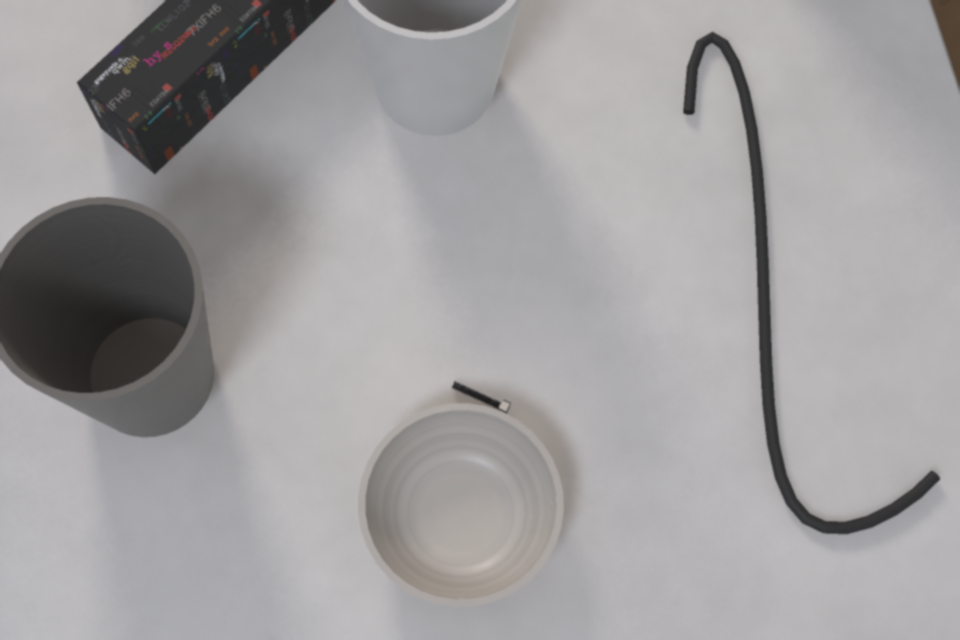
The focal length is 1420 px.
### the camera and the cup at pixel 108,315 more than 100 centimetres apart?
No.

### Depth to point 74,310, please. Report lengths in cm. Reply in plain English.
Seen from the camera, point 74,310 lies at a depth of 59.6 centimetres.

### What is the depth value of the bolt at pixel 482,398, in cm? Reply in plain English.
The distance from the camera to the bolt at pixel 482,398 is 62.5 centimetres.

